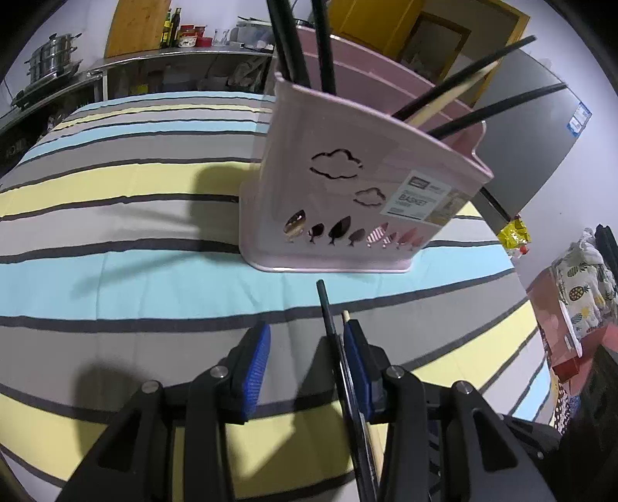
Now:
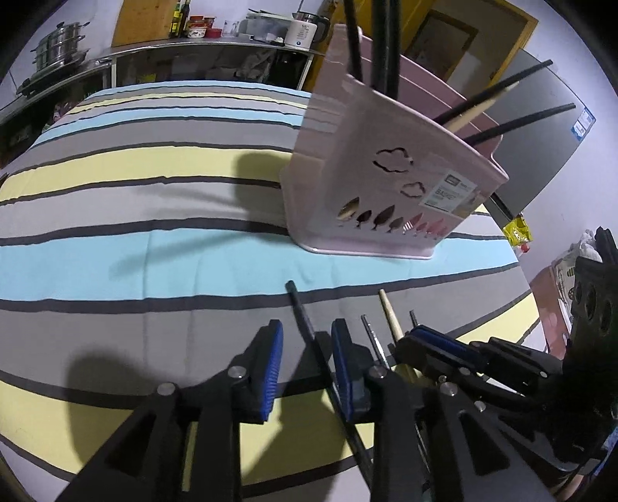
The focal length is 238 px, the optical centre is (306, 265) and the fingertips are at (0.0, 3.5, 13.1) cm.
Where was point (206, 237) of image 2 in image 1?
[155, 258]
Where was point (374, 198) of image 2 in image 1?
[322, 210]
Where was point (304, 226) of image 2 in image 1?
[253, 244]
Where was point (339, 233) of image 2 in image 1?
[292, 249]
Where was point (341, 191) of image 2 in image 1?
[283, 204]
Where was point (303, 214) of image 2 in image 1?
[252, 230]
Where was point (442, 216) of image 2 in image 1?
[414, 224]
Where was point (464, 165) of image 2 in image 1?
[431, 164]
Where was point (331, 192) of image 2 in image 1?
[273, 205]
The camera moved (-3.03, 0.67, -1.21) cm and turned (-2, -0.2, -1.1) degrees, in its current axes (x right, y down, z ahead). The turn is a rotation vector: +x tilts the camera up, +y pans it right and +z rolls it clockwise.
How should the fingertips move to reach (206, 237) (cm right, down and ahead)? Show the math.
Match in image 1: (155, 258)
Lens distortion: too large to triangulate
Depth ≈ 13.8 cm
Right of the camera ≈ -6.2 cm
Down from the camera ≈ -1.7 cm
Offset = (right, down, depth) − fingertips = (-6.2, -1.7, 13.8) − (0.0, 3.5, 13.1) = (-6.2, -5.2, 0.7) cm
Would closing now pinch that exact spot? no
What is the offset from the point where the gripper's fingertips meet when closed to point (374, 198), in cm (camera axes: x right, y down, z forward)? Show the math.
Match in image 1: (322, 210)
Lens distortion: small
With the camera's turn undone = (322, 210) rotated by (2, 0.2, 1.1) degrees = (324, 201)
Shift in x = 324 − 374 = -50 px
Pixels from centre = 324 − 306 = 18 px
Depth = (focal length × move right − pixels from centre × move ahead) / shift = (238 × (-3.03) − 18 × (-1.21)) / (-50) = (-721.14 − (-21.78)) / (-50) = -699.36 / (-50) = 14.0 cm
Right of the camera ≈ 4.2 cm
Down from the camera ≈ -4.1 cm
Offset = (right, down, depth) − fingertips = (4.2, -4.1, 14.0) − (0.0, 3.5, 13.1) = (4.2, -7.6, 0.9) cm
Would closing now pinch that exact spot? no
